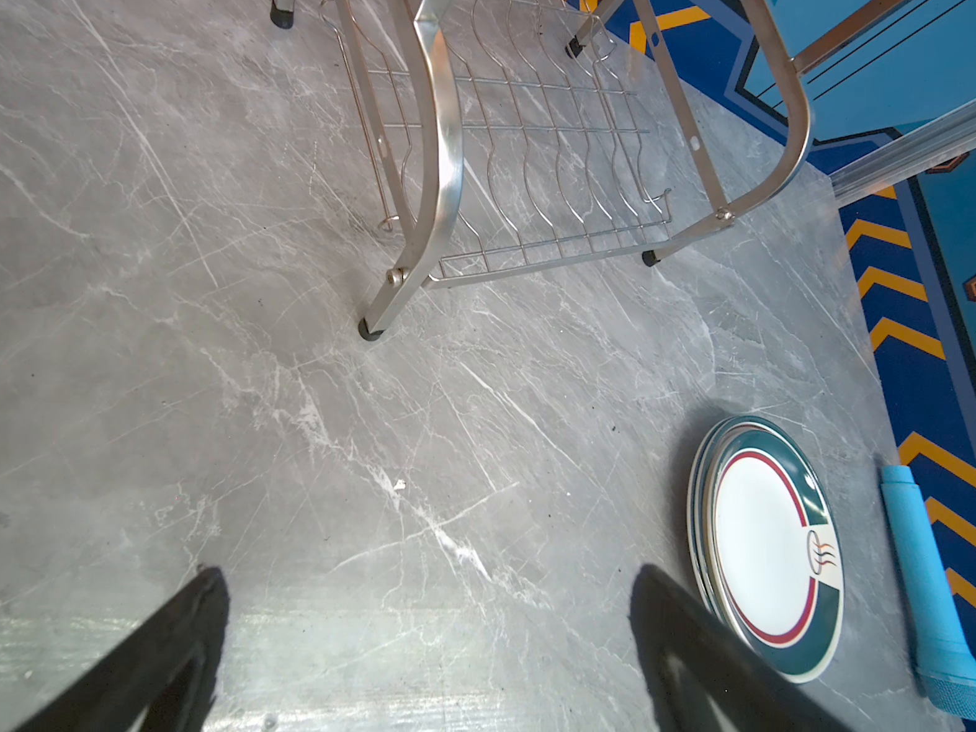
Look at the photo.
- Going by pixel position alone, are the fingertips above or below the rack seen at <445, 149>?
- Below.
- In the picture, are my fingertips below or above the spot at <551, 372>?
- Below.
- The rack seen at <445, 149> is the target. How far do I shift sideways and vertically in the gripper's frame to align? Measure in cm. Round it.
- Right: 1 cm / up: 8 cm.
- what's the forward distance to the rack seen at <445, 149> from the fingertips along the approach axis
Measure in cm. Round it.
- 11 cm.
